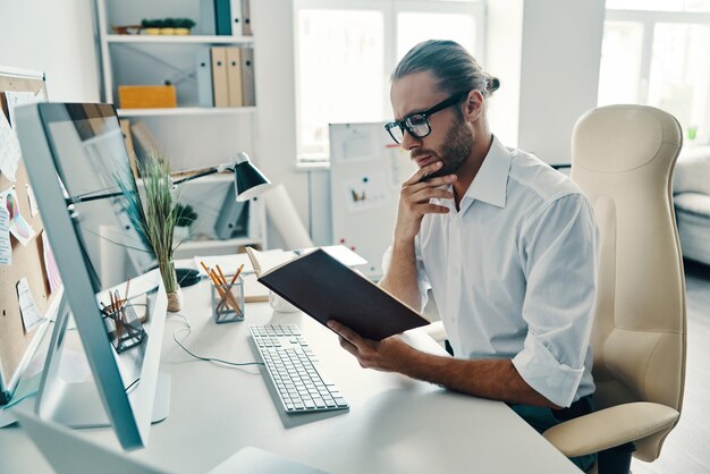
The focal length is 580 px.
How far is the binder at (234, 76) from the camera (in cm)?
313.3
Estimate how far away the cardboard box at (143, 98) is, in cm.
308.4
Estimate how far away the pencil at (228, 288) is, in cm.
144.7
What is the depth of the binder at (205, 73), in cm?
311.9
